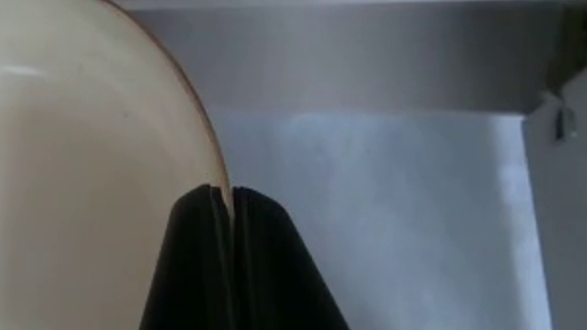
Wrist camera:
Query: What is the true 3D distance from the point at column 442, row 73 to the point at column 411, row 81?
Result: roughly 0.029m
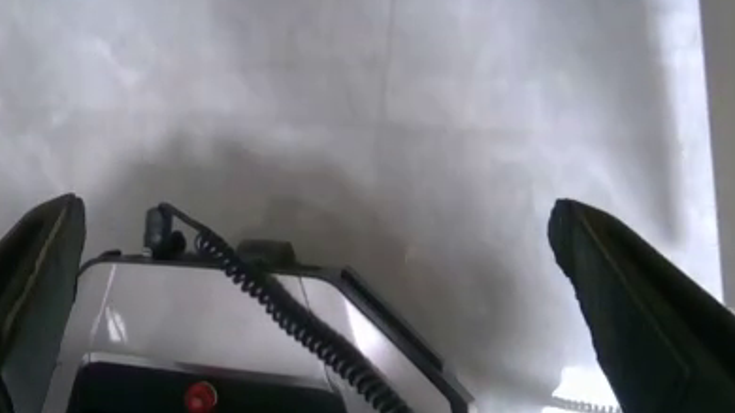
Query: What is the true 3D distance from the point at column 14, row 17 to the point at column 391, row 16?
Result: roughly 0.527m
